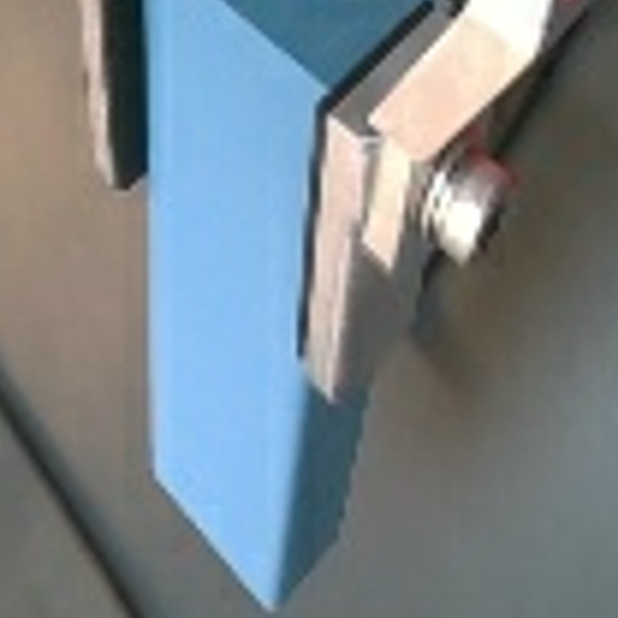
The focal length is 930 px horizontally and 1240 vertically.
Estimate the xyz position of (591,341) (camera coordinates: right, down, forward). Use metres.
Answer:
(0.081, 0.008, 0.280)

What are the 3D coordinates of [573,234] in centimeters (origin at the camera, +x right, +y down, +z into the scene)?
(7.6, -1.6, 28.1)

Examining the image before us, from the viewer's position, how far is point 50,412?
1.247 ft

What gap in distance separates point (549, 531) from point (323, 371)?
17.2 centimetres

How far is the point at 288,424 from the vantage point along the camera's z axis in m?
0.156

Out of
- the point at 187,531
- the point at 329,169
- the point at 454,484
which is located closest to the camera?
the point at 329,169

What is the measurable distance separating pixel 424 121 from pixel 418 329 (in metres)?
0.200

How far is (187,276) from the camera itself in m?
0.158

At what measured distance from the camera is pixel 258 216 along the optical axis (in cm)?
13.8

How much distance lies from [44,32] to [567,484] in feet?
0.781

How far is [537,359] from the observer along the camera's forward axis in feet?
0.942

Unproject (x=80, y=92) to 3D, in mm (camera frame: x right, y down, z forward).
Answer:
(-91, -64, 365)

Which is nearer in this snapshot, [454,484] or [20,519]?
[454,484]

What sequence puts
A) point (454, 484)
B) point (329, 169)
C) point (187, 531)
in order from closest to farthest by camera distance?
point (329, 169), point (454, 484), point (187, 531)

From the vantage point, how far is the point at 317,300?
0.131m

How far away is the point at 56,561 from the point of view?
35.7 centimetres

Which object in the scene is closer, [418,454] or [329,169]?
[329,169]

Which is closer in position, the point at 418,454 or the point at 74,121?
the point at 418,454

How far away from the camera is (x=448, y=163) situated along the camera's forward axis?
0.107 m

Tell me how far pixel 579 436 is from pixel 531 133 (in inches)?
2.70

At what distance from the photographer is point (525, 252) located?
28.8 cm

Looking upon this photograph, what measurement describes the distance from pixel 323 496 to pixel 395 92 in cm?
8.5
